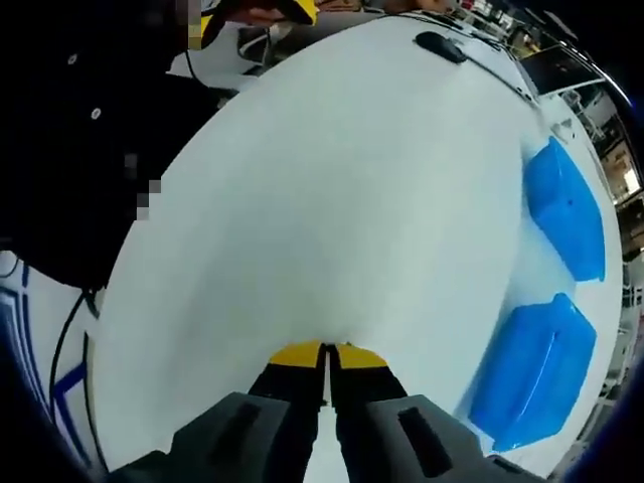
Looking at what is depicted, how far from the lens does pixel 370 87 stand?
178 mm

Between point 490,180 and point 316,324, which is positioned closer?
point 316,324

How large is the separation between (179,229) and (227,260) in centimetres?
5.4

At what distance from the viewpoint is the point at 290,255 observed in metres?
0.136

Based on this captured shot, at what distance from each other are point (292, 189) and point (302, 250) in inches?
1.76

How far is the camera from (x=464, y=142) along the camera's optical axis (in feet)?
0.534

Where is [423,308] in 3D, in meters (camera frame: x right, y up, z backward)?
(0.065, -0.043, -0.127)

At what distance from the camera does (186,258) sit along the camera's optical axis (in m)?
0.135

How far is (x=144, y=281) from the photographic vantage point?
13.0cm

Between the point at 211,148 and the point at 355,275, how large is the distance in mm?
163

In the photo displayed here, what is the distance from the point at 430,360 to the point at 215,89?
1.651 feet

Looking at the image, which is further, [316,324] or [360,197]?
[360,197]

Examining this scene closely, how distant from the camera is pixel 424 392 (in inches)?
4.41

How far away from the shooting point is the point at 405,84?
0.183 metres

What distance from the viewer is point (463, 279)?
0.131 meters

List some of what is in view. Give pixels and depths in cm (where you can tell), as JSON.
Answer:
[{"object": "white table", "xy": [332, 201], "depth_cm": 14.5}, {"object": "mouse", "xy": [441, 46]}]

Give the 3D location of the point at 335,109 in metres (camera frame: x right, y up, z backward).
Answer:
(0.009, 0.124, -0.168)
